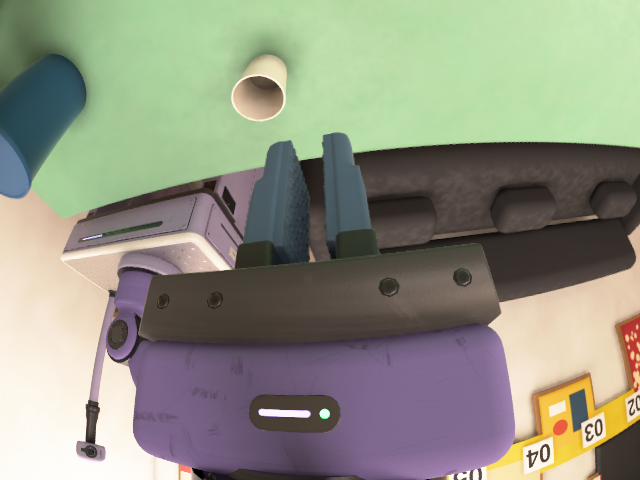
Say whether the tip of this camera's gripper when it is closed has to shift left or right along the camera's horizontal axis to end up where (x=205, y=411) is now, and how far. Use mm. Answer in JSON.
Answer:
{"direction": "left", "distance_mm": 24}

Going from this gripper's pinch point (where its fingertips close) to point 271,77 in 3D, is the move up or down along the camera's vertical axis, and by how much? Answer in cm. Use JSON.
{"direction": "up", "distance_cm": 15.9}

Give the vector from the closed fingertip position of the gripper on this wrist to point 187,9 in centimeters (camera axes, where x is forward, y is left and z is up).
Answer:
(14.3, 17.8, 28.1)

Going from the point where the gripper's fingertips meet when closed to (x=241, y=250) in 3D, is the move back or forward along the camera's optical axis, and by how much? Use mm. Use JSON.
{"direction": "back", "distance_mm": 44}

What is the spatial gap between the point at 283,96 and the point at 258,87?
0.077 meters

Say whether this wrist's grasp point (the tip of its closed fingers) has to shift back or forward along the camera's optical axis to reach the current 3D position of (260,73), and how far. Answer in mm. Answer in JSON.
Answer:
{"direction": "forward", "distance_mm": 166}

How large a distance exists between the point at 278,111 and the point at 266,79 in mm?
84

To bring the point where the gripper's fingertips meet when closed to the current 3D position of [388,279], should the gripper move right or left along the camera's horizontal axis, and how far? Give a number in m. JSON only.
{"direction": "right", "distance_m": 0.018}

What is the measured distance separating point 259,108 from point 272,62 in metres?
0.067

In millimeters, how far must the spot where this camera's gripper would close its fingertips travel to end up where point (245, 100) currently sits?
291

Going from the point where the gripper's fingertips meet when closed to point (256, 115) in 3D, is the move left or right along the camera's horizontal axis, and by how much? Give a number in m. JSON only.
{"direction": "left", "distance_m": 0.082}

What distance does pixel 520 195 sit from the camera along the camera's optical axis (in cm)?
114.0

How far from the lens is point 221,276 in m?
0.073

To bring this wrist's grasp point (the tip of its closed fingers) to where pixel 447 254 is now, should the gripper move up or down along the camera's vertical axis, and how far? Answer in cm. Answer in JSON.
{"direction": "down", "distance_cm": 3.6}

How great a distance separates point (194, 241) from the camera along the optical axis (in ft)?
1.844

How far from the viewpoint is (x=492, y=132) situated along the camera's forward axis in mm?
449

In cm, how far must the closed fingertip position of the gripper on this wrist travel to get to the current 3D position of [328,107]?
35.0

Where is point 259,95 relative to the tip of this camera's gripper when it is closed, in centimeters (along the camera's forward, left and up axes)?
(24.7, 8.6, 17.8)

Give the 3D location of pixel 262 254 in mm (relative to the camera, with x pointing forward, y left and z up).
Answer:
(81, 16, -4)

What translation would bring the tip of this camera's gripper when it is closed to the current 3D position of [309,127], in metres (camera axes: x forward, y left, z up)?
(0.332, 0.016, 0.158)
